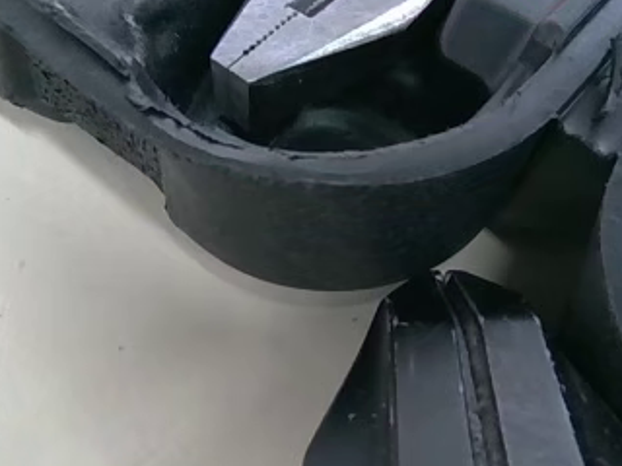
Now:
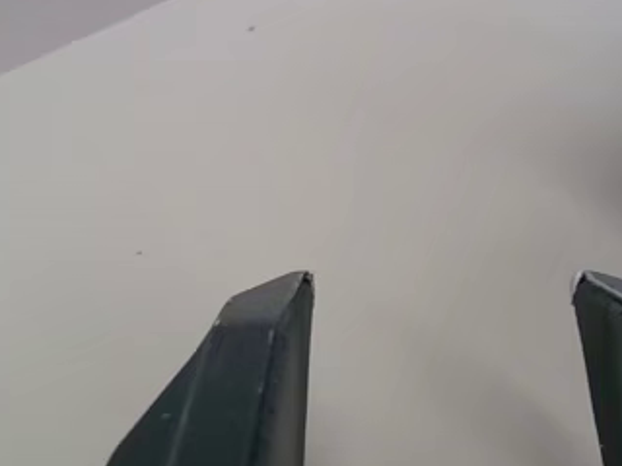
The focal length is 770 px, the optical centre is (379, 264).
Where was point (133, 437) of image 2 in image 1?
on the gripper
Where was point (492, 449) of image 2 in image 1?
out of view
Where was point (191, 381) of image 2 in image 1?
on the gripper
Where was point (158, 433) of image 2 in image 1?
on the gripper
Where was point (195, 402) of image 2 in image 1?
on the gripper
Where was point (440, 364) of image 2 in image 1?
out of view
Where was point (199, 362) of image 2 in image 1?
on the gripper
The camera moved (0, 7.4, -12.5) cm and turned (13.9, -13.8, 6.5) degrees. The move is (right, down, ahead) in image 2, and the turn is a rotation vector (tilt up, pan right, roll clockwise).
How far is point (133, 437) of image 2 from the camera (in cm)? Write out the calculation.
Match in image 1: it moves with the camera, so can't triangulate
Depth ≈ 6.9 cm
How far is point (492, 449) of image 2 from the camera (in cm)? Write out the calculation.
Match in image 1: out of view, so can't triangulate
Depth ≈ 12.0 cm
